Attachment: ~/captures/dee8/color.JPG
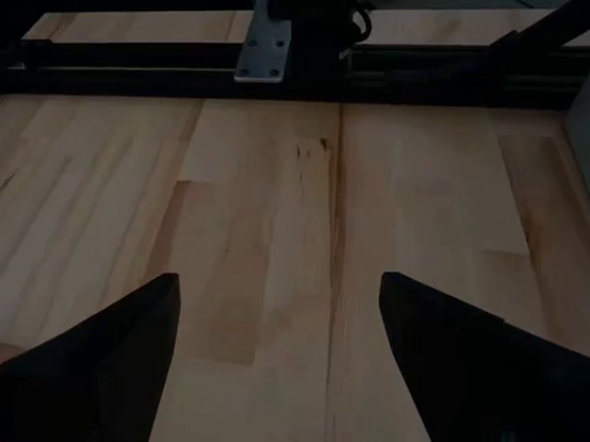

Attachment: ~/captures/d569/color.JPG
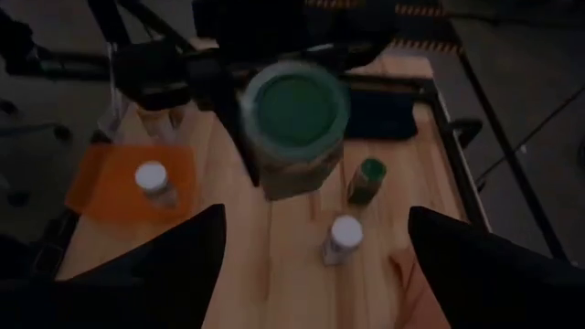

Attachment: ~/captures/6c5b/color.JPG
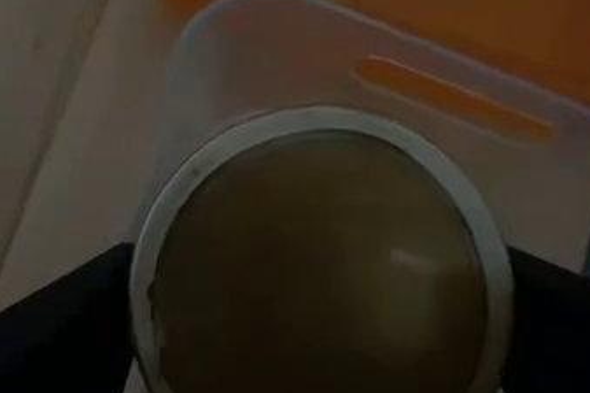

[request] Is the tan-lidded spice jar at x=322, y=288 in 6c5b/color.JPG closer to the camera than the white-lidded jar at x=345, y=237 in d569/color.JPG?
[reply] Yes.
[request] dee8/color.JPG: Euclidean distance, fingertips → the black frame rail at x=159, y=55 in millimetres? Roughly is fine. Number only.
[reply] 422
